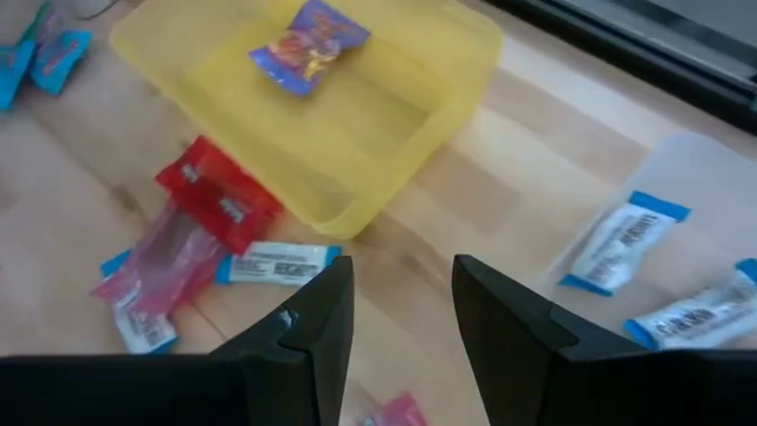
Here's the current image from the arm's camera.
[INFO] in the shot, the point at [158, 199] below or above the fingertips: Above.
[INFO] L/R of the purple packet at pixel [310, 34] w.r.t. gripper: Left.
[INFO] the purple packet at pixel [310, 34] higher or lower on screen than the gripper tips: Higher.
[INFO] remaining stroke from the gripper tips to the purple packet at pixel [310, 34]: 280 millimetres.
